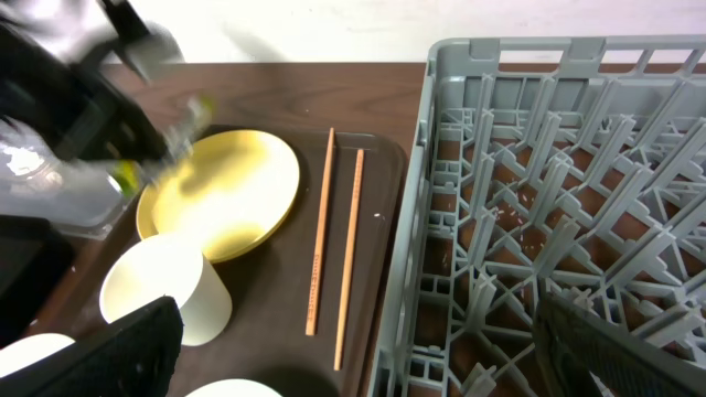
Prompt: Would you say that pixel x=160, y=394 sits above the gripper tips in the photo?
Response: no

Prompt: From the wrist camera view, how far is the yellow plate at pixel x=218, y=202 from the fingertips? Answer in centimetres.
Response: approximately 34.9 cm

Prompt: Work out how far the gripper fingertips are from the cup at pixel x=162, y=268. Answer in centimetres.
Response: approximately 24.2 cm

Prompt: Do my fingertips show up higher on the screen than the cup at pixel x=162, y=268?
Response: no

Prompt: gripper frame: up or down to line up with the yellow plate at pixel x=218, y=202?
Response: down

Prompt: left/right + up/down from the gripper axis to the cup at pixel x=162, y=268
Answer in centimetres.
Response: left: 15.0 cm and down: 9.9 cm

